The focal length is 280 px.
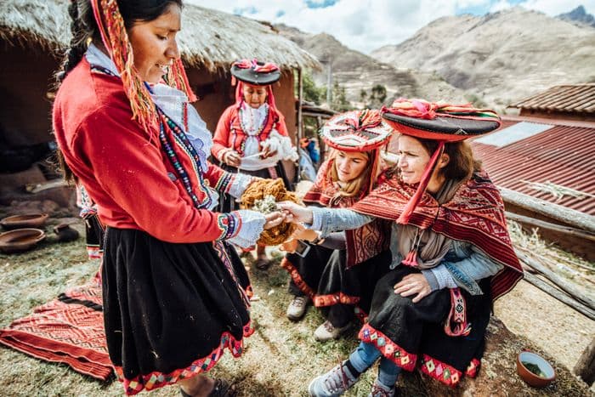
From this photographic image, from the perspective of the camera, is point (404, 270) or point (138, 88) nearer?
point (138, 88)

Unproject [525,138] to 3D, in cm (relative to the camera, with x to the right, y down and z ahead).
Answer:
(739, -195, 917)

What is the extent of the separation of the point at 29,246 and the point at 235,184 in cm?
393

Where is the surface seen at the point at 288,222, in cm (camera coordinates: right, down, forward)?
(-6, 16, 187)

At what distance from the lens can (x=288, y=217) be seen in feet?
6.10

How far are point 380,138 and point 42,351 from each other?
3190 millimetres

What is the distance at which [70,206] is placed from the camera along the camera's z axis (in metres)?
5.55

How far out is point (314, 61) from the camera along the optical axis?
293 inches

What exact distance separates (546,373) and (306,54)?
766 centimetres

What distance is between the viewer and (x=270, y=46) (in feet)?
23.0

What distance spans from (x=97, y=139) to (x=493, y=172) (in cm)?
899

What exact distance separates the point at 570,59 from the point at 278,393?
5879 cm

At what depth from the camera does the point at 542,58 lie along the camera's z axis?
148 feet

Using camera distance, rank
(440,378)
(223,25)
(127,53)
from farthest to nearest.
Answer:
(223,25)
(440,378)
(127,53)

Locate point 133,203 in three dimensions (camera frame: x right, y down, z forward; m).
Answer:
(-0.62, 0.02, 1.07)

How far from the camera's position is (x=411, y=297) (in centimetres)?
175

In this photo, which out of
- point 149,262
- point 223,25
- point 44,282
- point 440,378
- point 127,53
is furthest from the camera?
point 223,25

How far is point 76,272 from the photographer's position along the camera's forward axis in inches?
138

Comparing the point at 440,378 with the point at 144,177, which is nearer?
the point at 144,177

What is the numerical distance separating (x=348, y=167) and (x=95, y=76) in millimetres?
1631

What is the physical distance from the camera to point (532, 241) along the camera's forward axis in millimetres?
5762

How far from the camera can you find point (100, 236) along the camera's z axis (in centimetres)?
210
